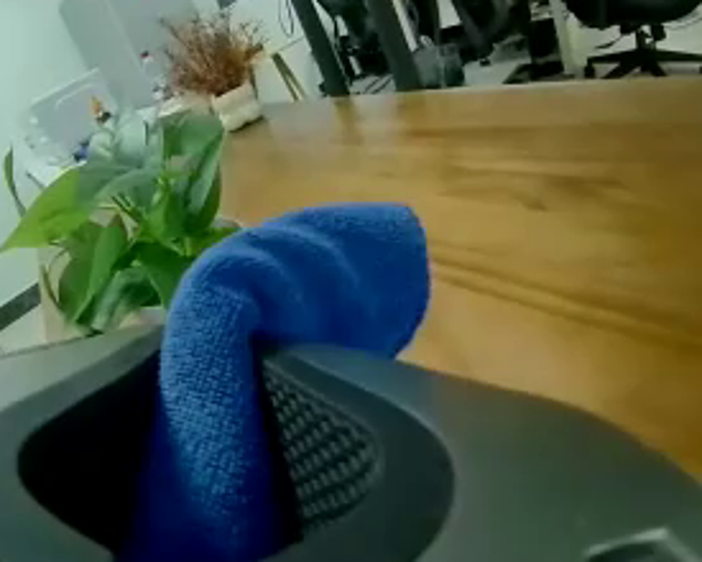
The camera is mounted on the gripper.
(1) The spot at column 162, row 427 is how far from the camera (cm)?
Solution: ~8.4cm
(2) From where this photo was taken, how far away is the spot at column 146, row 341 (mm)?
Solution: ~92mm
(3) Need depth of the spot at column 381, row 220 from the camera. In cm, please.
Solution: ~12.4cm
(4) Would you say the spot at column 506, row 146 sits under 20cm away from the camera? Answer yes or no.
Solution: no
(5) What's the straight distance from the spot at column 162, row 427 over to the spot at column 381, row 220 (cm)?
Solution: ~8.4cm
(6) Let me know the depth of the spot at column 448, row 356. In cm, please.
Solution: ~24.5cm
